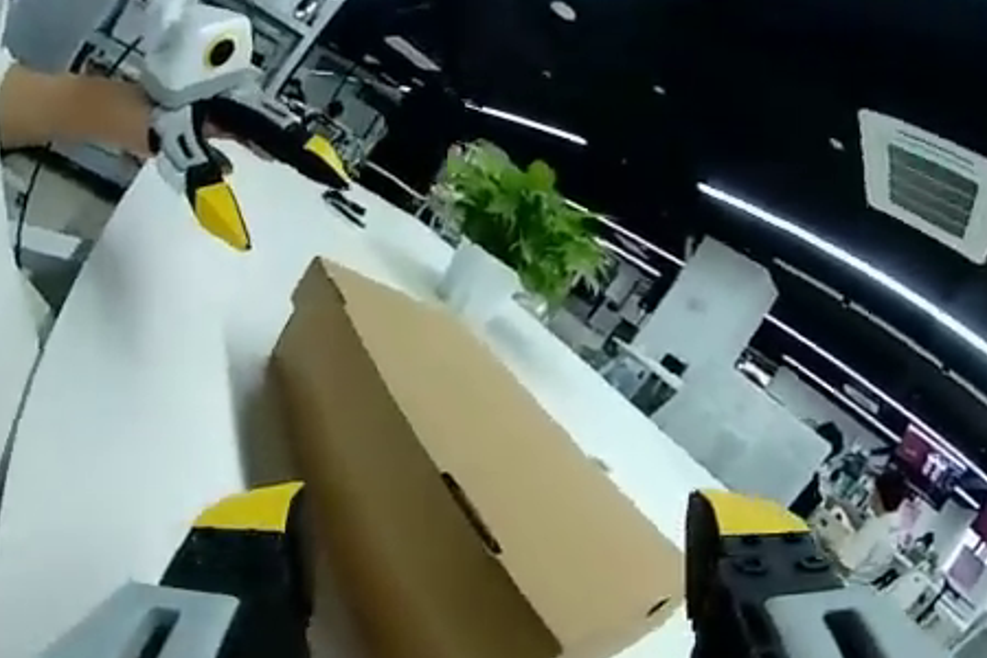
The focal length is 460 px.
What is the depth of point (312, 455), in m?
0.242
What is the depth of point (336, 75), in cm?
533.7
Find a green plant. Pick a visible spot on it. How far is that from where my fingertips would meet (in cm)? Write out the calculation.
Where the fingertips would meet: pixel (520, 476), depth ≈ 12.8 cm
Green plant: pixel (514, 211), depth ≈ 85.4 cm
Ahead = object depth - fingertip depth = 85.4 - 12.8 = 72.6 cm
Right of the fingertips ≈ 4.9 cm
Down from the fingertips ≈ -20.0 cm
Straight-line distance = sqrt(ahead^2 + right^2 + down^2) = sqrt(72.6^2 + 4.9^2 + (-20.0)^2) = 75.5 cm
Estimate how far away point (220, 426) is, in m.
0.233
